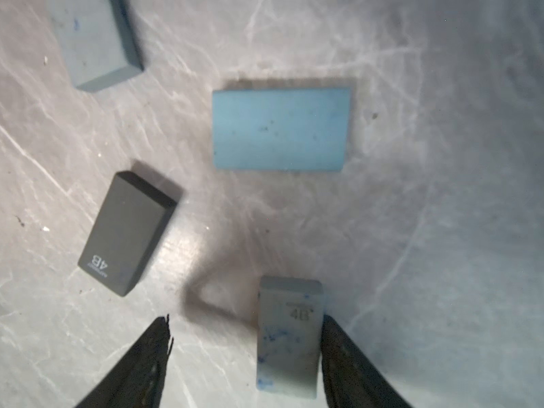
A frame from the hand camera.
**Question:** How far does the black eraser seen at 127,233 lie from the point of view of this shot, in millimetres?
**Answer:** Its depth is about 85 mm.

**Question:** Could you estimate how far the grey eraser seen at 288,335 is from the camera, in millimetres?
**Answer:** The depth is 92 mm.

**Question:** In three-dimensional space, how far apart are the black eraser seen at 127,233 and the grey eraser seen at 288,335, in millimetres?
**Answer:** The distance is about 74 mm.

